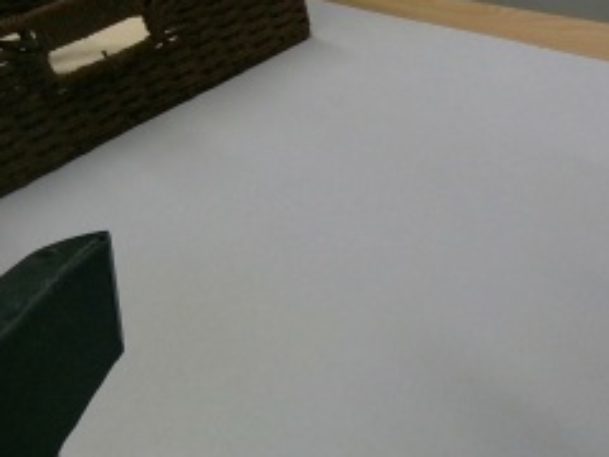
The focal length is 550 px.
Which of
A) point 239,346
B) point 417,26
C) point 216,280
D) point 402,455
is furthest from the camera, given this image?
point 417,26

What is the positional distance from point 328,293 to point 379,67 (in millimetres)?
240

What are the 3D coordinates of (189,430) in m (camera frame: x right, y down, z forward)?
(-0.047, 0.083, 0.231)

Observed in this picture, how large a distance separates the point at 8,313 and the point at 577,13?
160.9 cm

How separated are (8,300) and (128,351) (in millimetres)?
209

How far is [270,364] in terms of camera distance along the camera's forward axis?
0.25 m

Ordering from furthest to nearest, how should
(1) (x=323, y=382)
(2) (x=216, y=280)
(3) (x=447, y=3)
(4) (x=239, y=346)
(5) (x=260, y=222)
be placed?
1. (3) (x=447, y=3)
2. (5) (x=260, y=222)
3. (2) (x=216, y=280)
4. (4) (x=239, y=346)
5. (1) (x=323, y=382)

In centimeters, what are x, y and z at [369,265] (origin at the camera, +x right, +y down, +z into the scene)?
(3.3, 1.8, 27.8)

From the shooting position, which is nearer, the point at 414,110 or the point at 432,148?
the point at 432,148

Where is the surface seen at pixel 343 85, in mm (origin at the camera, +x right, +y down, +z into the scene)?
(31, -112, 429)

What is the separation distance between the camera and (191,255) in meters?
0.32

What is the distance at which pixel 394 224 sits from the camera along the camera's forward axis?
0.30m

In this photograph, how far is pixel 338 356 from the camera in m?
0.24

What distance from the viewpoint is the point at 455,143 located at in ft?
1.11

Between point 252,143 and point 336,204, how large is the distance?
0.336ft

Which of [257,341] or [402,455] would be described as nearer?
[402,455]

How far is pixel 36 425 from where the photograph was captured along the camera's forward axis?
7.2 centimetres

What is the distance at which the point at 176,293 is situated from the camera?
0.29 meters

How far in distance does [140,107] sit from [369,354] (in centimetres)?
30.4

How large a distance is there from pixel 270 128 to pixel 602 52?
0.27 meters

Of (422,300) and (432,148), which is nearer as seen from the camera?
(422,300)

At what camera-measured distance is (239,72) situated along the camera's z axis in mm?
487

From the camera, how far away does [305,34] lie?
0.51 metres
